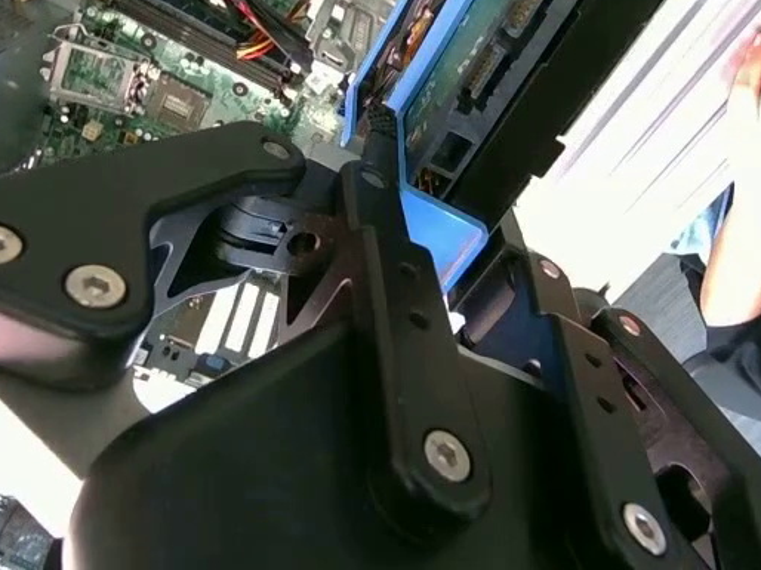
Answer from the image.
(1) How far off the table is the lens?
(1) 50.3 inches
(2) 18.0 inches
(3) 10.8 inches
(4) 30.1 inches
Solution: 2
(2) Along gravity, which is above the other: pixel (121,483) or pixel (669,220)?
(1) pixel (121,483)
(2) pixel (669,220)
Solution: 1
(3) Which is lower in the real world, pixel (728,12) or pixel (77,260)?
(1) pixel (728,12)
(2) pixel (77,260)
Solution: 1
